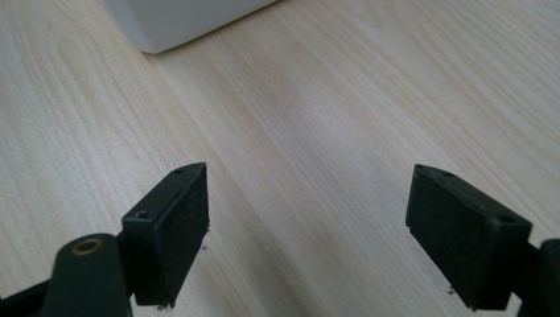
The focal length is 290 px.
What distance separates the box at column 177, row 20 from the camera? 0.146 m
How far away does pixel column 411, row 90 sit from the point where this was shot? 0.173 m
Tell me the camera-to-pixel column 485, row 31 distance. 0.195 m
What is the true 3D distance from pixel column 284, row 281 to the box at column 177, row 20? 0.139 m
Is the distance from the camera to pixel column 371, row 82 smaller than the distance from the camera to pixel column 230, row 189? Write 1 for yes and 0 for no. 0
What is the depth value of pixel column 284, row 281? 0.131 m
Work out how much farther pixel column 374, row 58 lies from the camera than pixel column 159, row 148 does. 0.032 m
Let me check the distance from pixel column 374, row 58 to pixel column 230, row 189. 0.120 m
